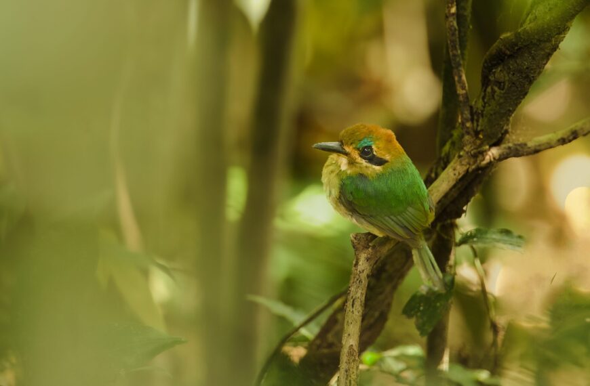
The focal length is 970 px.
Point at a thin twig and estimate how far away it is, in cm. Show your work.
Pixel: (487, 305)
Opposite edges: (472, 245), (495, 368)
Apparent size = √((495 - 472)² + (368 - 245)²) = 125 px
Actual size ≈ 10.4 cm
Distance from the camera = focal length × actual size / apparent size = 970 × 10.4 / 125 = 80.7 cm
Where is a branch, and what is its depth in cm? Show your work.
Pixel: (355, 311)
Opposite edges: (346, 385), (363, 238)
Apparent size = √((363 - 346)² + (385 - 238)²) = 148 px
Actual size ≈ 9.9 cm
Distance from the camera = focal length × actual size / apparent size = 970 × 9.9 / 148 = 64.9 cm
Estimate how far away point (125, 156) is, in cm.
91.0
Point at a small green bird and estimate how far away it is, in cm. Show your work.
Pixel: (381, 191)
Opposite edges: (340, 133), (443, 290)
Apparent size = √((443 - 340)² + (290 - 133)²) = 188 px
Actual size ≈ 14.1 cm
Distance from the camera = focal length × actual size / apparent size = 970 × 14.1 / 188 = 72.8 cm
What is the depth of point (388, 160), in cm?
72.5
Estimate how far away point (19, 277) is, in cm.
73.4
